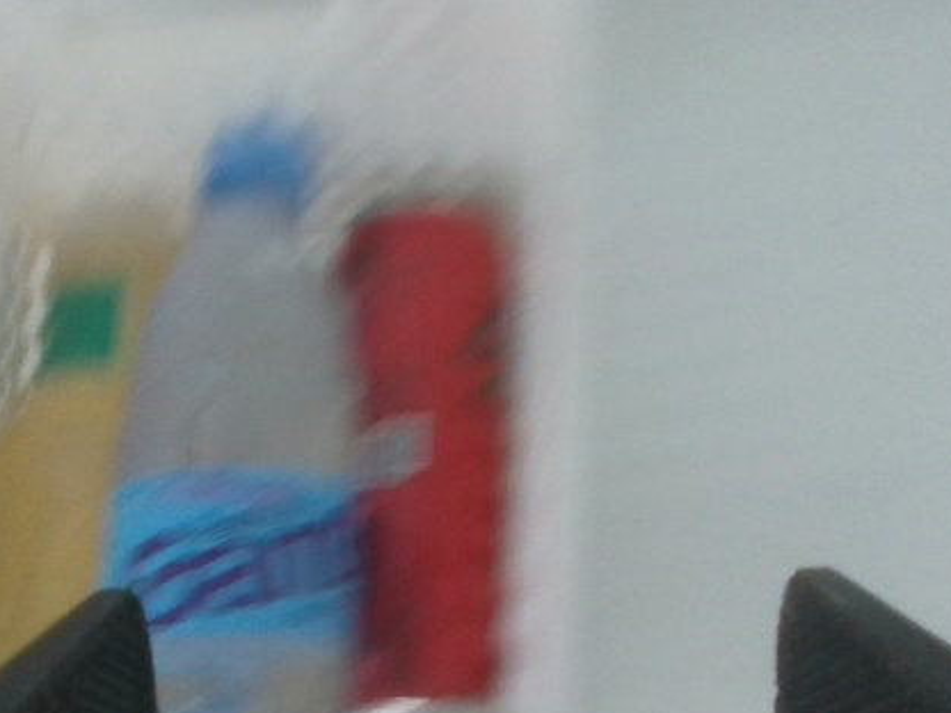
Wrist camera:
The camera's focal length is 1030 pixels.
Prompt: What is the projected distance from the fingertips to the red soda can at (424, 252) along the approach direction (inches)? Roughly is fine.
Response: I'd say 8 inches.

